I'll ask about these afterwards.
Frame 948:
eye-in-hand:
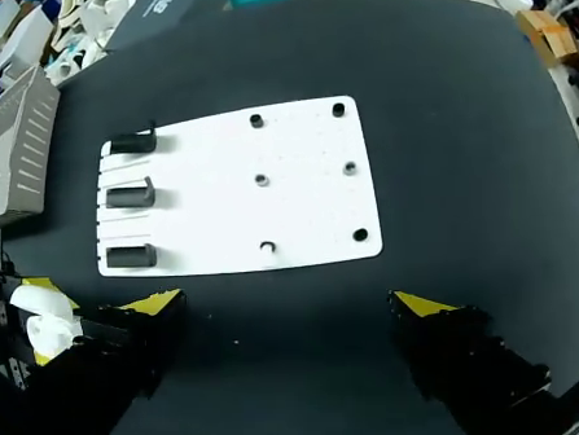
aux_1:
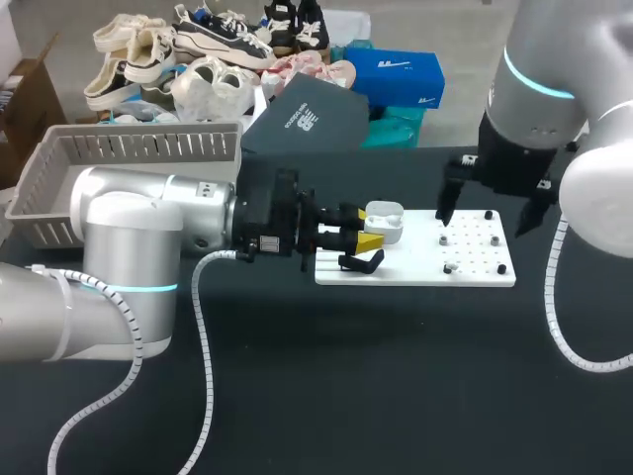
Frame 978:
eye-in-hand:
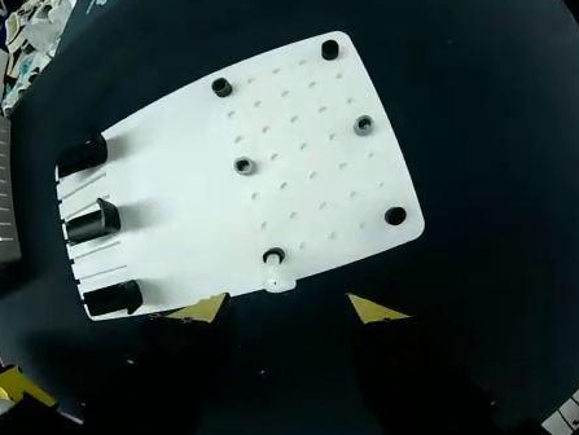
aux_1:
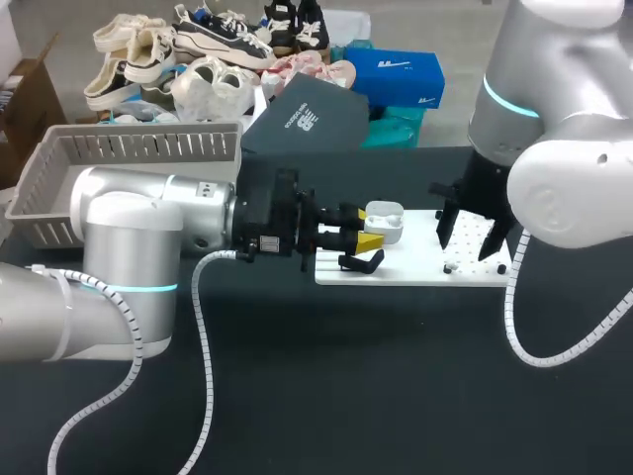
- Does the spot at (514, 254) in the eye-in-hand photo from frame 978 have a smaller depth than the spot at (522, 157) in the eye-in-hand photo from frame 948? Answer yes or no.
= yes
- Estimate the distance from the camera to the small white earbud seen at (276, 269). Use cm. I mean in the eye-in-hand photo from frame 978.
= 17.8
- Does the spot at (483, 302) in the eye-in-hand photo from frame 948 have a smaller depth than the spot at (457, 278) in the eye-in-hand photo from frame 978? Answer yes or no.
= no
